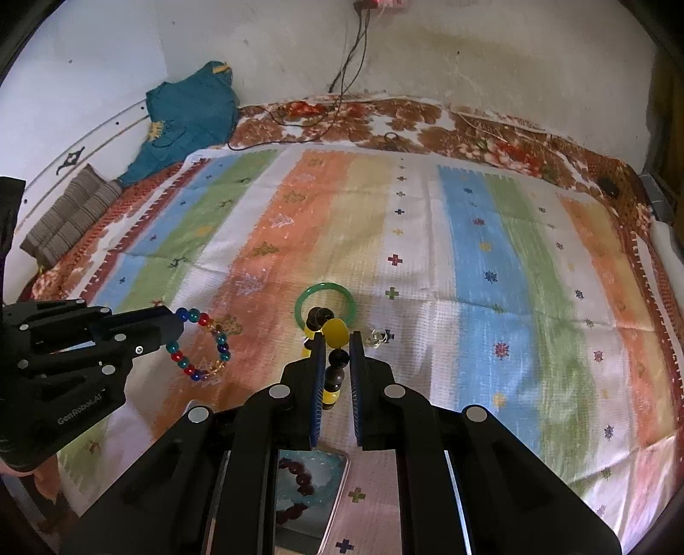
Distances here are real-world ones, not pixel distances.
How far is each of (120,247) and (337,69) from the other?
85.1cm

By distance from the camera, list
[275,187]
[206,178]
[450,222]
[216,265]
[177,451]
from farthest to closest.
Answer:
[206,178], [275,187], [450,222], [216,265], [177,451]

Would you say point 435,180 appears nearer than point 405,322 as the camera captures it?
No

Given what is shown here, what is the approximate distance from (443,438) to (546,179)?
0.778m

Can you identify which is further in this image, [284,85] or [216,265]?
[284,85]

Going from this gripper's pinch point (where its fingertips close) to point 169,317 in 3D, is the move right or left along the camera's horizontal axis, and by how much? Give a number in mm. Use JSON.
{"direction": "left", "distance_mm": 105}

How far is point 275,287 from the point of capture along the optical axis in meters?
0.339

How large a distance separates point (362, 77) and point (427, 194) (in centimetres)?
59.1

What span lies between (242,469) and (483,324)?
0.306 meters

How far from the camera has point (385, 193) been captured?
18.21 inches

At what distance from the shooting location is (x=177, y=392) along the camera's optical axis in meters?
0.239

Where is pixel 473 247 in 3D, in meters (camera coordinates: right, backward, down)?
(0.202, -0.367, -0.049)

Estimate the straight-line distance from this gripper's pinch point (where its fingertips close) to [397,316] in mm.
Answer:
181

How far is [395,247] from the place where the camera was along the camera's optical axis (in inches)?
14.58

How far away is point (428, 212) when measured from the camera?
16.61 inches

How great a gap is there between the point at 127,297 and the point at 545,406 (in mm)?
617

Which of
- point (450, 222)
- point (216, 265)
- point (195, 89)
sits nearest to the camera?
point (216, 265)

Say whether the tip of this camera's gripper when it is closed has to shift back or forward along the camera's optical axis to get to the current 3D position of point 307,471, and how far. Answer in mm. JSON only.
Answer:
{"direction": "forward", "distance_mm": 62}

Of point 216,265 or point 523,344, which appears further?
point 216,265

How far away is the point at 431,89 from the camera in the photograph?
0.671 meters

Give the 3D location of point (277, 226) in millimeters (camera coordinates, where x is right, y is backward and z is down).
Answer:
(-105, -418, -88)

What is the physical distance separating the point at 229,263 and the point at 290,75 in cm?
81.6

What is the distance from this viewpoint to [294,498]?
0.174 m

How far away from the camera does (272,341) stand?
290 millimetres

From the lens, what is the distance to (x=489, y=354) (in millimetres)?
258

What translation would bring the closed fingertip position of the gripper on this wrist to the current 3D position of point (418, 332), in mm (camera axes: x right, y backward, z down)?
(86, -154, 24)

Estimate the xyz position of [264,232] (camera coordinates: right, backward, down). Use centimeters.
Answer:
(-12.4, -41.0, -7.7)
